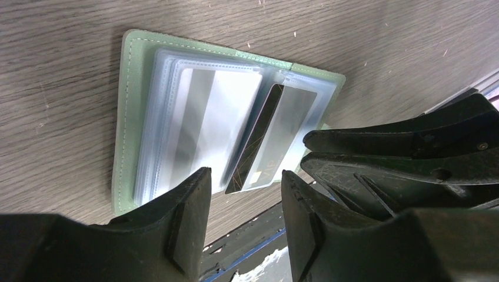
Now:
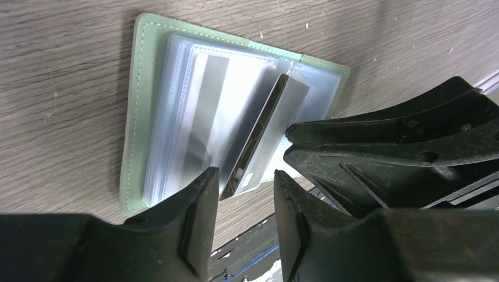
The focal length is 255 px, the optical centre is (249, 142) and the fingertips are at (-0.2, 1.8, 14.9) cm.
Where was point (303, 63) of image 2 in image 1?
[294, 71]
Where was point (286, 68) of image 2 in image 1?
[274, 77]
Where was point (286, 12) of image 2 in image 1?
[274, 21]
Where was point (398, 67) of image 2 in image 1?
[390, 71]
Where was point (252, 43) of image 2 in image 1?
[239, 52]
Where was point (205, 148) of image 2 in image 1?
[194, 154]
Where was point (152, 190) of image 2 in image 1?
[142, 192]
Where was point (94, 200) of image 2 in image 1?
[87, 201]
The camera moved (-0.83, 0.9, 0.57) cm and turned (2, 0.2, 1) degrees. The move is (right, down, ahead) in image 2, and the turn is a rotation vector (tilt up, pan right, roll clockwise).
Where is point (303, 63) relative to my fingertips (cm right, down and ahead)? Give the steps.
Same point in image 1: (294, 71)
Lens distortion: small
Corrected for the turn = (294, 71) rotated by (-2, -0.2, -1) degrees = (292, 80)
Disparity in y = 80 − 63 = 17 px
Pixels from centre = 80 − 142 = -62 px
Depth = (focal length × move down − pixels from centre × move ahead) ÷ disparity = (255 × 0.9 − (-62) × 0.57) ÷ 17 = (229.5 − (-35.34)) ÷ 17 = 264.84 ÷ 17 = 15.6 cm
Right of the camera = (x − centre x) × depth ÷ focal length = (303 − 249) × 15.6 ÷ 255 = 3.3 cm
Down from the camera = (y − centre y) × depth ÷ focal length = (63 − 142) × 15.6 ÷ 255 = -4.8 cm
Offset = (right, down, depth) − fingertips = (3.3, -4.8, 15.6) − (-0.2, 1.8, 14.9) = (3.5, -6.6, 0.7) cm
Between the fingers? no
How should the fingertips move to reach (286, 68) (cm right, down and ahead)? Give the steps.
Same point in image 1: (274, 77)
Lens distortion: small
Corrected for the turn = (274, 77) rotated by (-2, -0.2, -1) degrees = (272, 86)
Disparity in y = 86 − 68 = 18 px
Pixels from centre = 86 − 142 = -56 px
Depth = (focal length × move down − pixels from centre × move ahead) ÷ disparity = (255 × 0.9 − (-56) × 0.57) ÷ 18 = (229.5 − (-31.92)) ÷ 18 = 261.42 ÷ 18 = 14.5 cm
Right of the camera = (x − centre x) × depth ÷ focal length = (286 − 249) × 14.5 ÷ 255 = 2.1 cm
Down from the camera = (y − centre y) × depth ÷ focal length = (68 − 142) × 14.5 ÷ 255 = -4.2 cm
Offset = (right, down, depth) − fingertips = (2.1, -4.2, 14.5) − (-0.2, 1.8, 14.9) = (2.3, -6.0, -0.4) cm
Between the fingers? no
